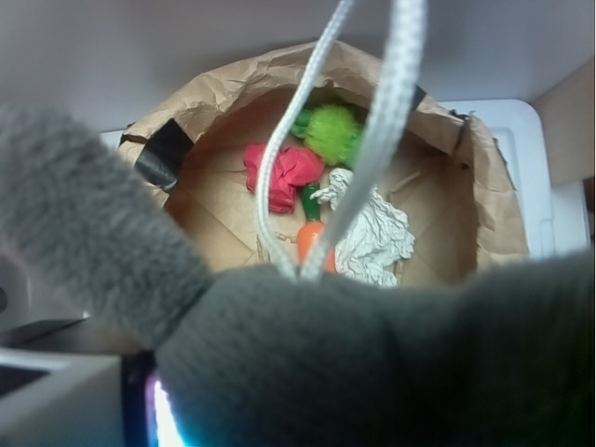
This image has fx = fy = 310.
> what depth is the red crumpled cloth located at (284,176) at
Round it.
23cm
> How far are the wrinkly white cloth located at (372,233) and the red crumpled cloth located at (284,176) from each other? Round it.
8cm
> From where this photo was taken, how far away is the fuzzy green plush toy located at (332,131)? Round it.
24cm
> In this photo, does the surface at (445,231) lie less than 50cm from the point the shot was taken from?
yes
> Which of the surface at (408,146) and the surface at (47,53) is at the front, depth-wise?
the surface at (47,53)
